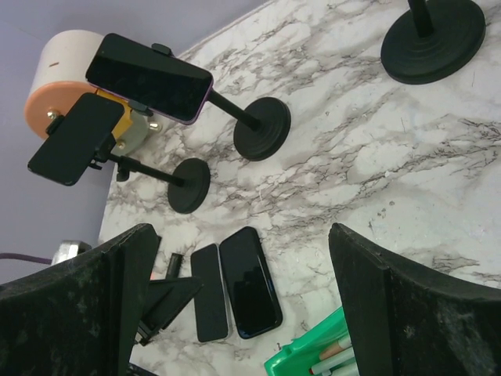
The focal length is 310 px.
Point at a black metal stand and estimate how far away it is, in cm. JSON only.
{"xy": [263, 125], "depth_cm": 50.4}
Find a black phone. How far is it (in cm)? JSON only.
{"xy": [211, 315], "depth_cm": 47.2}
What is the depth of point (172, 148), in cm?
69.0
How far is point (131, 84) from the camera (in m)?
0.364
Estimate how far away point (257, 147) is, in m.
0.502
